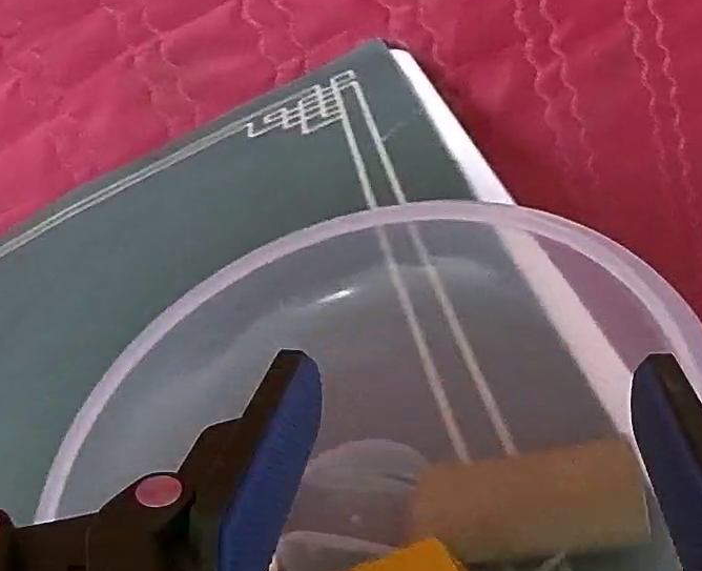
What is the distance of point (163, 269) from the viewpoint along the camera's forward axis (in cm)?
36.4

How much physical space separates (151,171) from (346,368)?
0.978 ft

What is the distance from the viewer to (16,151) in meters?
0.500

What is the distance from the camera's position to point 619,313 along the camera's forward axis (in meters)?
0.186

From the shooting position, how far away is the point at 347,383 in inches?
9.51

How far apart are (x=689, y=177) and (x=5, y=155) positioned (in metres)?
0.662

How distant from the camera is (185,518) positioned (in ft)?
0.270

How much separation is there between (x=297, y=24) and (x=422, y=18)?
0.328ft

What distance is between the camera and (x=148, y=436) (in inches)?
9.56

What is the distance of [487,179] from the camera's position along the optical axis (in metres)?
0.301

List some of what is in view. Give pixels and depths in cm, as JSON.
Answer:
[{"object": "tan roll", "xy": [532, 496], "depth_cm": 16.2}]

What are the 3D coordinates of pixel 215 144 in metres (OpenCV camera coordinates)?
(-0.101, -0.100, 0.460)

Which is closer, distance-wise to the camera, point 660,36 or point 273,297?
point 273,297

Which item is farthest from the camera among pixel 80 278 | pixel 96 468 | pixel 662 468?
pixel 80 278

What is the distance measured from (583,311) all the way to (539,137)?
37.7 centimetres

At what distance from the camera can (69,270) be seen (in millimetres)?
418

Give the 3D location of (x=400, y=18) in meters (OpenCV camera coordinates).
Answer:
(0.035, -0.209, 0.478)

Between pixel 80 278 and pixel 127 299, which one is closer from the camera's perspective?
pixel 127 299
